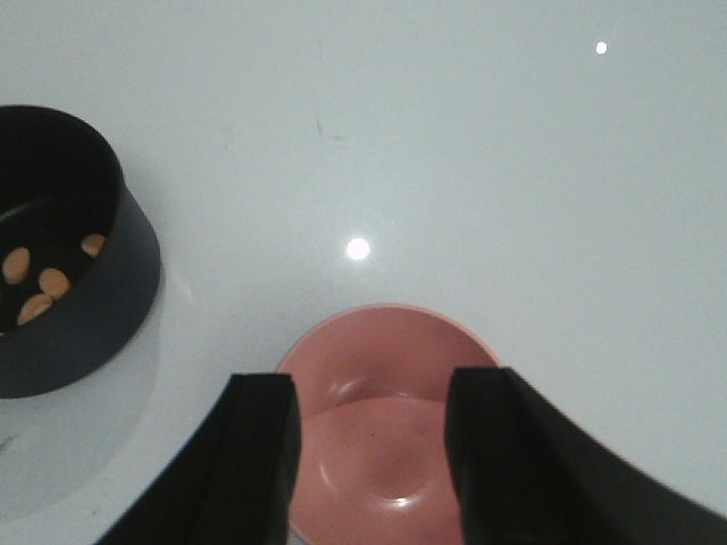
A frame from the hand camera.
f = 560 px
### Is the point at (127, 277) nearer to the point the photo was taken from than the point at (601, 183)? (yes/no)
yes

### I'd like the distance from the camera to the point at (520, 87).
about 19.1 inches

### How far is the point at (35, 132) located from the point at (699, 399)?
about 17.7 inches

